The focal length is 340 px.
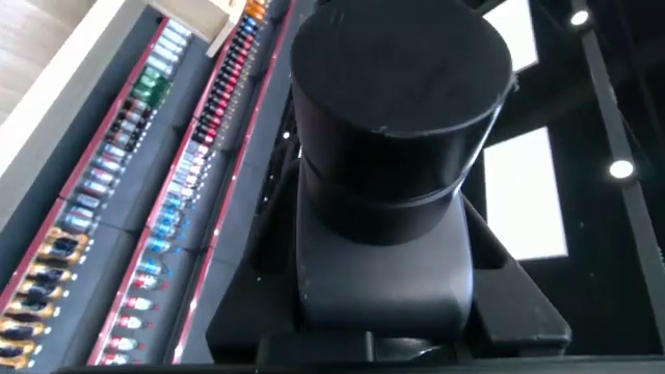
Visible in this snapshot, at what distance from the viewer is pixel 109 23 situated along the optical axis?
470 mm

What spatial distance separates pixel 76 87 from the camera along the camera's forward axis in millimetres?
445

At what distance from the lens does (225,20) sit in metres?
0.801

